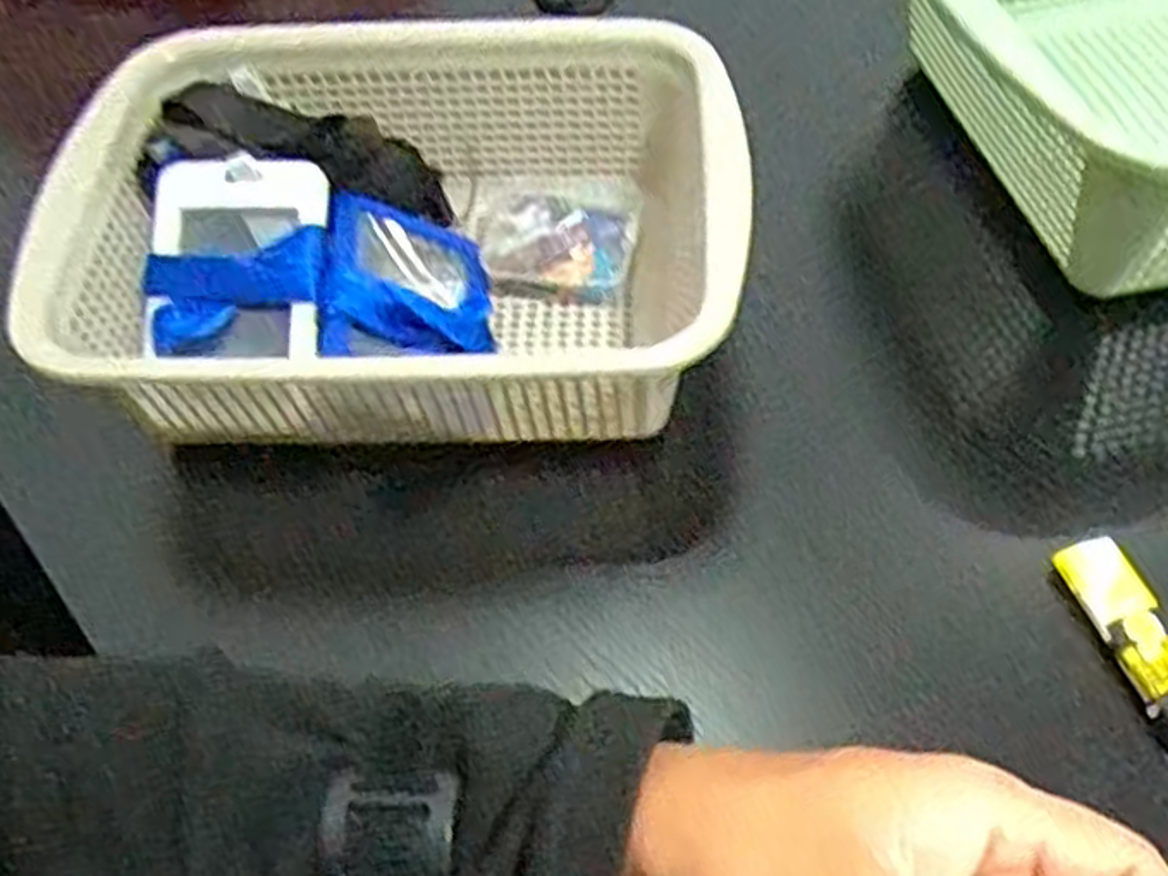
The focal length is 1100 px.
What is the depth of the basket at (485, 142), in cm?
45.5
